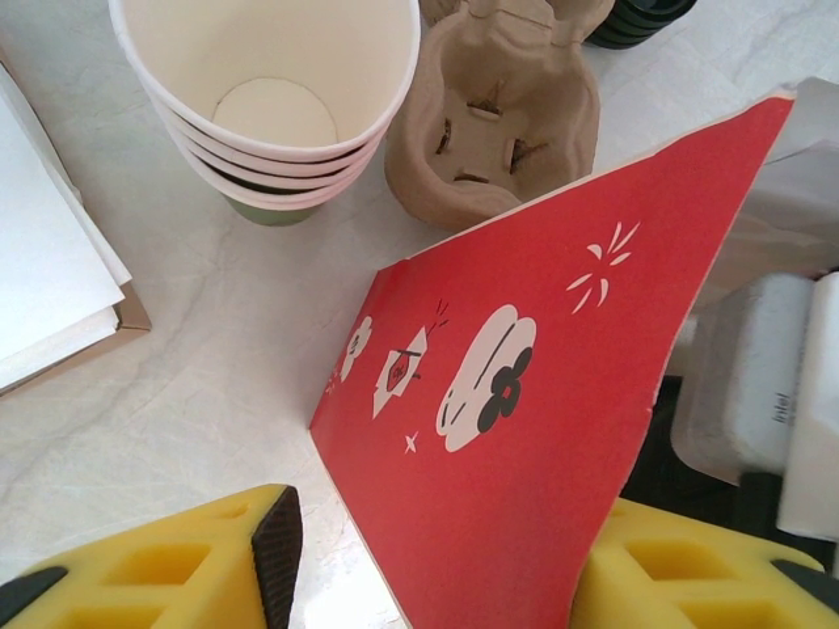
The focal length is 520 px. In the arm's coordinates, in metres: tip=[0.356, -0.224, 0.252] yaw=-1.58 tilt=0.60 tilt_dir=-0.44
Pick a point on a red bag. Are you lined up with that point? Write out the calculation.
Red bag: pixel (525, 433)
Going straight down, the gripper lands at: (309, 405)
Error right in the picture ≈ 0.018 m
Error up in the picture ≈ 0.013 m, after correcting for the viewing angle (in raw pixels, the point is below the landing spot)
Picture right, in the arm's axes = (cos(yaw), sin(yaw)) = (cos(-1.58), sin(-1.58)) = (-0.009, -1.000)
Picture up, in the arm's axes = (-sin(yaw), cos(yaw)) = (1.000, -0.009)
Move = error right × picture right + error up × picture up = 0.018 × (-0.009, -1.000) + 0.013 × (1.000, -0.009) = (0.013, -0.018) m
New position = tip + move = (0.356, -0.224) + (0.013, -0.018) = (0.369, -0.242) m
Distance to move = √(0.013² + (-0.018)²) = 0.022 m
Lined up (within 0.02 m)? 0.022 ≥ 0.02, so no
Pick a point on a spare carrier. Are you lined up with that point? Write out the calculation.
Spare carrier: pixel (498, 118)
Going straight down, the gripper lands at: (309, 405)
Error right in the picture ≈ 0.103 m
Error up in the picture ≈ 0.169 m
Picture right, in the arm's axes = (cos(yaw), sin(yaw)) = (cos(-1.58), sin(-1.58)) = (-0.009, -1.000)
Picture up, in the arm's axes = (-sin(yaw), cos(yaw)) = (1.000, -0.009)
Move = error right × picture right + error up × picture up = 0.103 × (-0.009, -1.000) + 0.169 × (1.000, -0.009) = (0.168, -0.105) m
New position = tip + move = (0.356, -0.224) + (0.168, -0.105) = (0.524, -0.329) m
Distance to move = √(0.168² + (-0.105)²) = 0.198 m
Lined up (within 0.02 m)? 0.198 ≥ 0.02, so no
